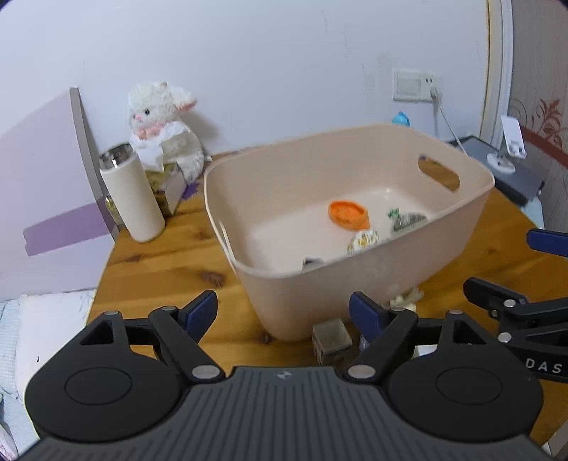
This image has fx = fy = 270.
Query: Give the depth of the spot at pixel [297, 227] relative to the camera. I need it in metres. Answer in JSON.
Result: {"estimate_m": 0.366}
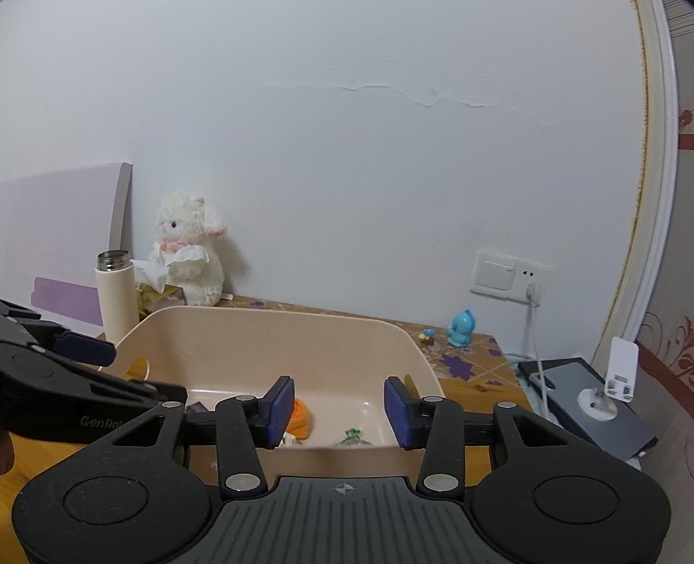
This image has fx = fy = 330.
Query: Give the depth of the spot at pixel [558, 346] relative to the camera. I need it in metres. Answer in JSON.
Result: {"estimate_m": 0.669}
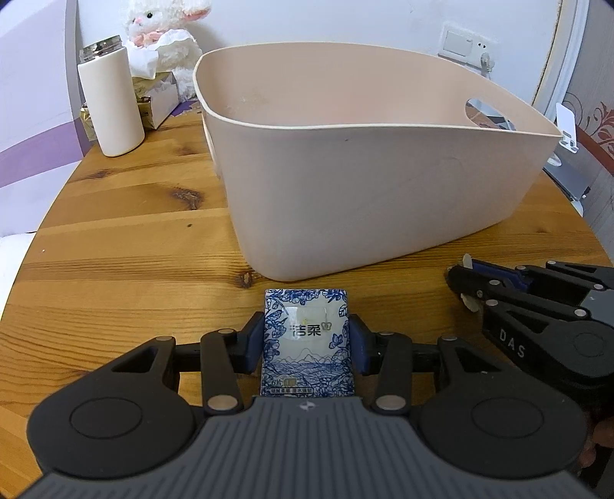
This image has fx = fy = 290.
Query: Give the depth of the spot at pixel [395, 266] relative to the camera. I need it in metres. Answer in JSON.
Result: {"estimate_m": 0.202}
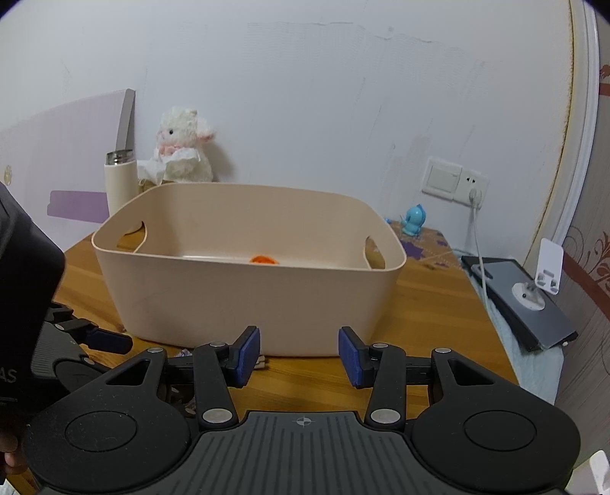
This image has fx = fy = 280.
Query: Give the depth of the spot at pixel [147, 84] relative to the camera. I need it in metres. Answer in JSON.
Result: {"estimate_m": 0.556}
